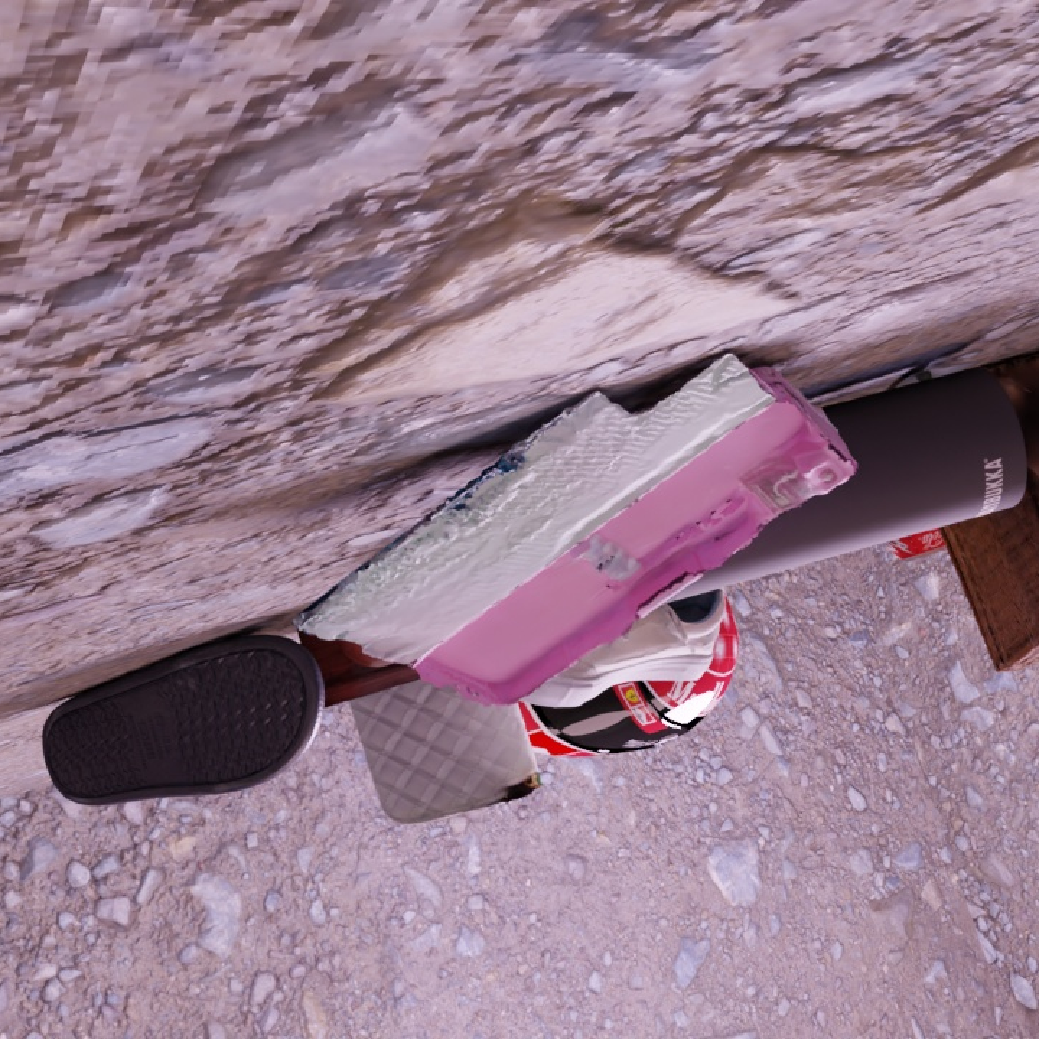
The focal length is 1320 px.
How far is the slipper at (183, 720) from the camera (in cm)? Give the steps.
Edges: (48, 775), (322, 684)
True size across the line of sight ≈ 22.3 cm
Size in the image = √((322 − 48)² + (775 − 684)²) = 289 px
Depth = focal length × true size / size in the image = 1320 × 22.3 / 289 = 101.9 cm
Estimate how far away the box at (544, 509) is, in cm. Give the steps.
Edges: (363, 669), (785, 378)
True size across the line of sight ≈ 23.5 cm
Size in the image = √((785 − 363)² + (669 − 378)²) = 513 px
Depth = focal length × true size / size in the image = 1320 × 23.5 / 513 = 60.5 cm
